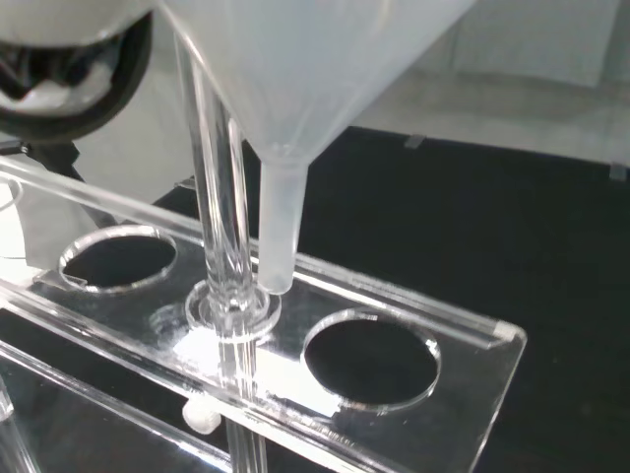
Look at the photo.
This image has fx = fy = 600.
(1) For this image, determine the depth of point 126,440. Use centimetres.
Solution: 38.9 cm.
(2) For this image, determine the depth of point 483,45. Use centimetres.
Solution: 94.3 cm.
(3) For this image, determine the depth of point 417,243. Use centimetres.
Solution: 58.2 cm.
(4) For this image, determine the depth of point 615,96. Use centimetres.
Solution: 92.2 cm.
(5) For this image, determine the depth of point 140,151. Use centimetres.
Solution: 94.9 cm.
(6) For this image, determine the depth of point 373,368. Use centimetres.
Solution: 43.6 cm.
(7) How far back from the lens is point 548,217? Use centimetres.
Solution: 61.6 cm.
